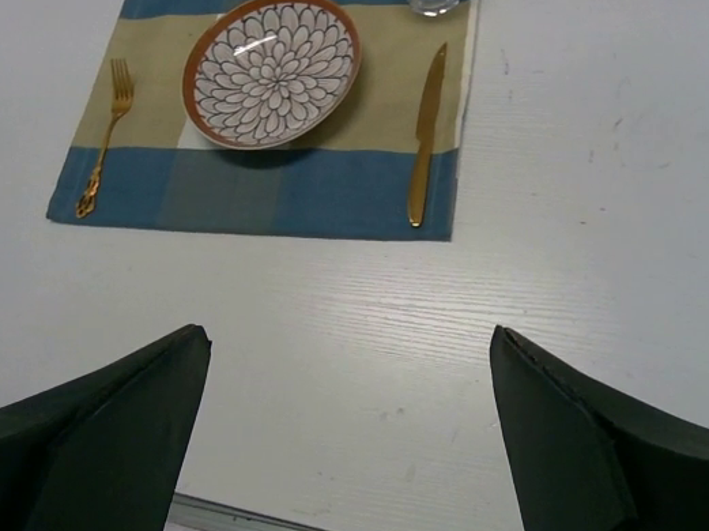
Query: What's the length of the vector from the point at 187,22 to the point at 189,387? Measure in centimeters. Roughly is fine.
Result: 67 centimeters
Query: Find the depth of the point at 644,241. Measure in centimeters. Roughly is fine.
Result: 46 centimeters
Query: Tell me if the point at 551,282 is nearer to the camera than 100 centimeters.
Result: Yep
